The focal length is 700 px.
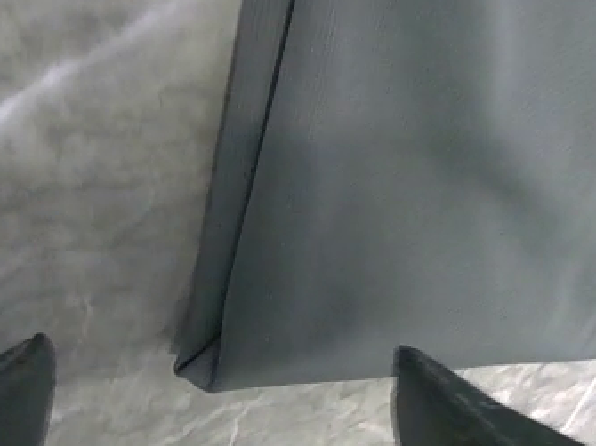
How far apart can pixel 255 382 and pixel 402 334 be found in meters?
0.053

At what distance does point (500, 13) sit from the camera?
18.2 cm

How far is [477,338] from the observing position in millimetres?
228

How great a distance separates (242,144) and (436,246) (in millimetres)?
73

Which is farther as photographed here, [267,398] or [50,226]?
[267,398]

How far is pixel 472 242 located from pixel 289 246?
6.5 centimetres

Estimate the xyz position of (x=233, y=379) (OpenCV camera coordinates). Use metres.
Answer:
(-0.016, 0.039, 0.172)

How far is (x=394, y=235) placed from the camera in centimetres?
19.3

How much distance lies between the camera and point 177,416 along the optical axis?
0.586 ft

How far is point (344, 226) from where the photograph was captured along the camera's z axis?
0.182 meters

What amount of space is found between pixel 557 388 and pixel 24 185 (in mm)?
214

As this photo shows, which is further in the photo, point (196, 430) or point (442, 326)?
point (442, 326)

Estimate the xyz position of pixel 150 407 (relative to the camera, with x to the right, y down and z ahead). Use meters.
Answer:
(-0.038, 0.047, 0.173)

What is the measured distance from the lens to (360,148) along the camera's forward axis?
176 mm

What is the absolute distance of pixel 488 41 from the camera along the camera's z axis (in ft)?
0.602

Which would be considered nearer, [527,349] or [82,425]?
[82,425]

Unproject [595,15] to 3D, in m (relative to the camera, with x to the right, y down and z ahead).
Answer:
(0.081, -0.056, 0.200)

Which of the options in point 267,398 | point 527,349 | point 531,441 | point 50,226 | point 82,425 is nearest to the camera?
point 531,441

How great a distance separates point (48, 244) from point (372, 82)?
8.4 cm

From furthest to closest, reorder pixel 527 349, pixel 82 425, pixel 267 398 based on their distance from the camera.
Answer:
1. pixel 527 349
2. pixel 267 398
3. pixel 82 425

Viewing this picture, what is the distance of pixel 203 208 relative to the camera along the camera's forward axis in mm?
160

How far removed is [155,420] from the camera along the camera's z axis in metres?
0.176

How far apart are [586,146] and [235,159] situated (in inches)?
4.67
